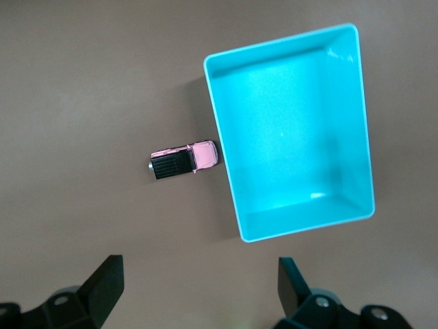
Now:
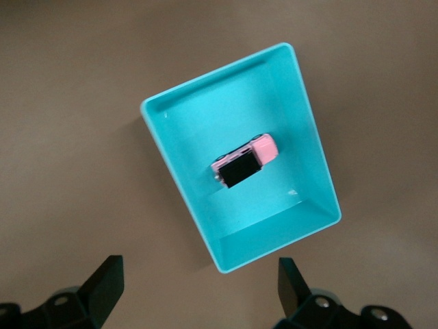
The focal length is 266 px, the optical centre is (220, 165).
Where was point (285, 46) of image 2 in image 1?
[351, 29]
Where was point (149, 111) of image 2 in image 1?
[208, 71]
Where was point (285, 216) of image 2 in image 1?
[315, 206]
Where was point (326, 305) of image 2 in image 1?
on the gripper
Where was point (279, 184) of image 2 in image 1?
[315, 173]
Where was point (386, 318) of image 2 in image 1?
on the gripper
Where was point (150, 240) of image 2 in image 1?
[181, 200]
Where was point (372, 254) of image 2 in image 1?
[398, 268]
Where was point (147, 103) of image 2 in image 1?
[210, 61]
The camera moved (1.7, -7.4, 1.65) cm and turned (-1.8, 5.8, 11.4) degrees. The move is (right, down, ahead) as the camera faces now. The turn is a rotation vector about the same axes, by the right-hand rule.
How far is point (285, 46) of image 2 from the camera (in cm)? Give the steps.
In image 1: (351, 29)
Lens distortion: small
Without the rotation = (351, 29) rotated by (1.8, -5.8, -11.4) degrees = (292, 4)
Disparity in y = 4 - 46 = -42 px
Pixels from centre = 4 - 165 = -161 px
Depth = (focal length · move down - pixels from centre · move ahead) / disparity = (266 · (-7.4) - (-161) · 1.65) / (-42) = (-1968.4 - (-265.65)) / (-42) = -1702.75 / (-42) = 40.5 cm
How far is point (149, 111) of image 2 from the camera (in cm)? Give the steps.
In image 1: (208, 71)
Lens distortion: small
Without the rotation = (208, 71) rotated by (1.8, -5.8, -11.4) degrees = (161, 67)
Disparity in y = 67 - 111 = -44 px
Pixels from centre = 67 - 165 = -98 px
Depth = (focal length · move down - pixels from centre · move ahead) / disparity = (266 · (-7.4) - (-98) · 1.65) / (-44) = (-1968.4 - (-161.7)) / (-44) = -1806.7 / (-44) = 41.1 cm
